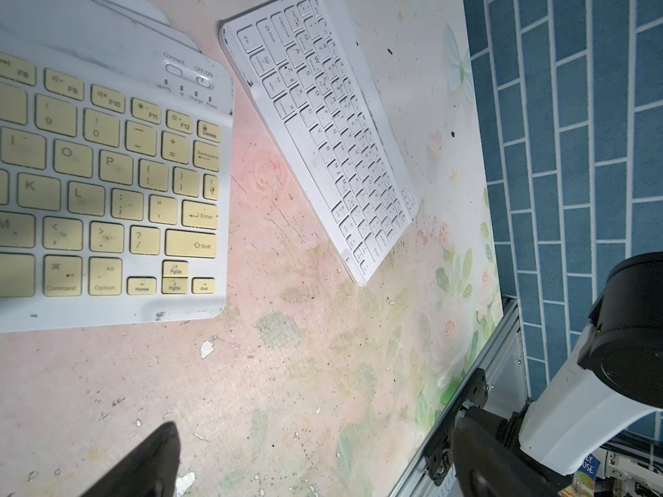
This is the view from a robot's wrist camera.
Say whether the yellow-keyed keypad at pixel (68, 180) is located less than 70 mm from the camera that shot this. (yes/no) no
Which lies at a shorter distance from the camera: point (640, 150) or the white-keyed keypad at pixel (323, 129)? the white-keyed keypad at pixel (323, 129)
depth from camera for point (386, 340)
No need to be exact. 342 mm
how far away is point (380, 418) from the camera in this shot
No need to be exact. 336 mm
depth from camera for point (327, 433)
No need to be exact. 280 mm
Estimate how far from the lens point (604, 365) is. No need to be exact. 219 mm
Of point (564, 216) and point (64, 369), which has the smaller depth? point (64, 369)
